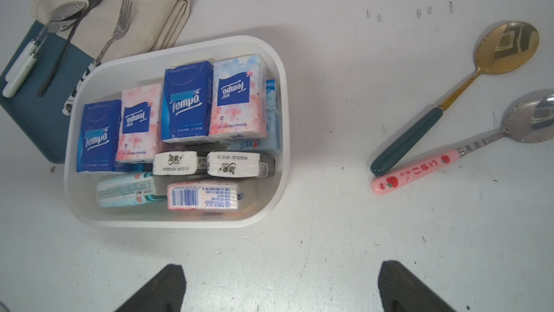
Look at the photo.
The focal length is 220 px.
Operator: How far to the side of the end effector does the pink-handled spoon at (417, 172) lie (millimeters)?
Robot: Right by 142 millimeters.
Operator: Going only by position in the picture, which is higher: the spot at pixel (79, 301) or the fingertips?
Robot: The fingertips.
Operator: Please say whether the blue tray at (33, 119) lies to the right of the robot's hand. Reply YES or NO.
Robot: NO.
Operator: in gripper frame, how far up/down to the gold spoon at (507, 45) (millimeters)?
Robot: Up by 76 millimeters.
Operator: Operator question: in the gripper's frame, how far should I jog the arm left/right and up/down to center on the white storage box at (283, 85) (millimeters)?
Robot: Right by 12 millimeters, up by 46 millimeters.
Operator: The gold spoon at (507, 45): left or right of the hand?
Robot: Right.
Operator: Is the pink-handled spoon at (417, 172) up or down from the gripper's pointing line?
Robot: Down.
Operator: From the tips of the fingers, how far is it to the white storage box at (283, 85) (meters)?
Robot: Roughly 0.138 meters.
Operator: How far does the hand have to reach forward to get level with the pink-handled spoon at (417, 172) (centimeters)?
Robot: Roughly 11.4 centimeters.
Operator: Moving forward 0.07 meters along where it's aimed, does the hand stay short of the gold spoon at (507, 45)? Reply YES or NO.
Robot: YES.
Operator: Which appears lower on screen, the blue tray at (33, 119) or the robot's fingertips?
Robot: The robot's fingertips.
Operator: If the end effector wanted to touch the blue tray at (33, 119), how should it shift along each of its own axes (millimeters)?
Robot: Left by 367 millimeters, down by 30 millimeters, forward by 254 millimeters.
